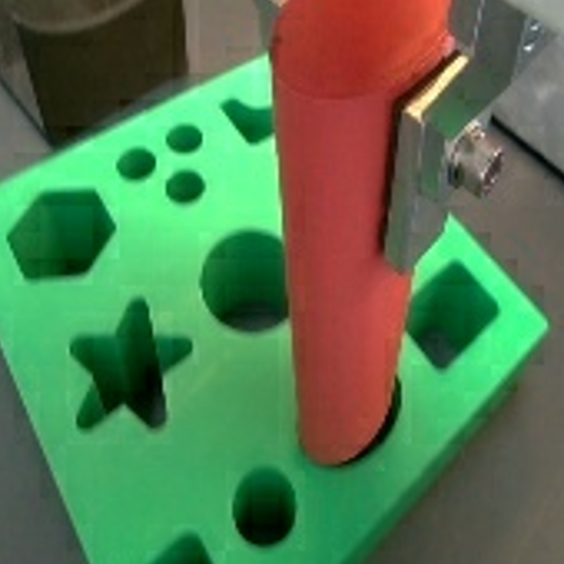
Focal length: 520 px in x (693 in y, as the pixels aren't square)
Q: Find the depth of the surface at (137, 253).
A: I'd estimate 27.7 centimeters.
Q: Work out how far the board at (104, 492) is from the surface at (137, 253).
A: approx 9.6 centimeters
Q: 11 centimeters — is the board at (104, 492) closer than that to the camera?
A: No
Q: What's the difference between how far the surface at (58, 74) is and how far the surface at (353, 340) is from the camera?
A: Roughly 19.2 centimeters farther from the camera.
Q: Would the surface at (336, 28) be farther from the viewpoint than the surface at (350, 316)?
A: No
